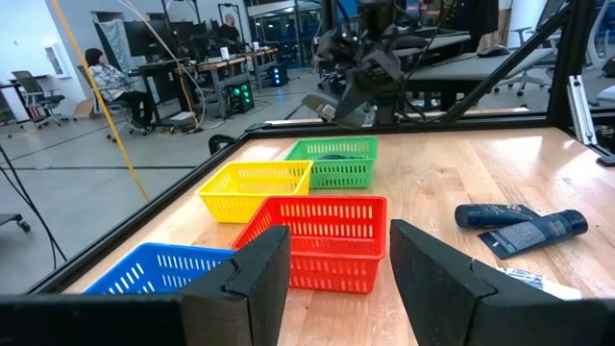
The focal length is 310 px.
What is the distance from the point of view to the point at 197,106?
3752 mm

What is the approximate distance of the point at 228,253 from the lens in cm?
30.3

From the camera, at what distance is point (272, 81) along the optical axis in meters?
4.199

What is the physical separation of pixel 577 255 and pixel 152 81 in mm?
4011

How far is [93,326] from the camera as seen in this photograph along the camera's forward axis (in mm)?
36

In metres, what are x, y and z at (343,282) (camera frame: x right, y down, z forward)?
(0.033, 0.104, 0.304)

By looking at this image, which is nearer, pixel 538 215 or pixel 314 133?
pixel 538 215

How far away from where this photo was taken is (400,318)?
0.282m

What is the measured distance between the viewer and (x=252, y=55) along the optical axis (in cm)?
347.6

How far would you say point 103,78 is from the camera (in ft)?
11.033

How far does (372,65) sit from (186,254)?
1.159 ft

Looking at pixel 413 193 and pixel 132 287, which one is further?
pixel 413 193

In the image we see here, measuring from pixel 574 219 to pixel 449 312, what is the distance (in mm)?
367

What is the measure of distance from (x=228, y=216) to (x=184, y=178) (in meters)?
0.200

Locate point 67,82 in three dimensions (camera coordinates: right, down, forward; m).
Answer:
(-3.182, -1.232, 4.040)

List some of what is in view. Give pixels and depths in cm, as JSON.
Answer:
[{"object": "desk", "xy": [219, 64], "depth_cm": 308.0}]

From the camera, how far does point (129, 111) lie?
3615 millimetres

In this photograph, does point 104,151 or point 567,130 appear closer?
point 567,130
